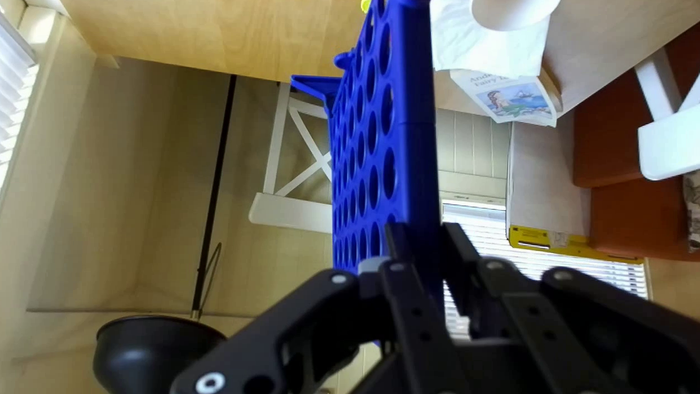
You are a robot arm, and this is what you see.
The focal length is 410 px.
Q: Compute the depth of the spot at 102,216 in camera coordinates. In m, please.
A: Roughly 0.97 m.
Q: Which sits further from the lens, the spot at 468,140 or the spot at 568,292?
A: I'd go with the spot at 468,140.
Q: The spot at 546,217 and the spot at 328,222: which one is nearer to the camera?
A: the spot at 328,222
